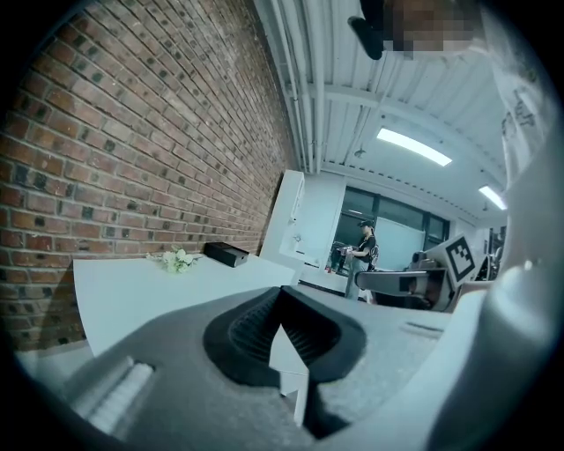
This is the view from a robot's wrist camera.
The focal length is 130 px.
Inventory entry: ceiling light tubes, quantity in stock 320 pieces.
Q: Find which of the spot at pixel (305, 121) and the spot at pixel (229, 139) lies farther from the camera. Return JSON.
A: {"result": "spot at pixel (305, 121)"}
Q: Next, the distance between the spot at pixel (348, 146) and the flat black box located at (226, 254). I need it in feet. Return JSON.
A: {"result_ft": 9.1}
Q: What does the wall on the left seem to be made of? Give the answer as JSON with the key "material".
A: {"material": "brick"}
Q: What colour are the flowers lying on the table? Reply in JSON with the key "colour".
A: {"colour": "white"}
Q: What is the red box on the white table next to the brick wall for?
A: The box is black, not red; its use isn't clear.
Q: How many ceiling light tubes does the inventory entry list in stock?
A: The entry lists 320 pieces in stock.
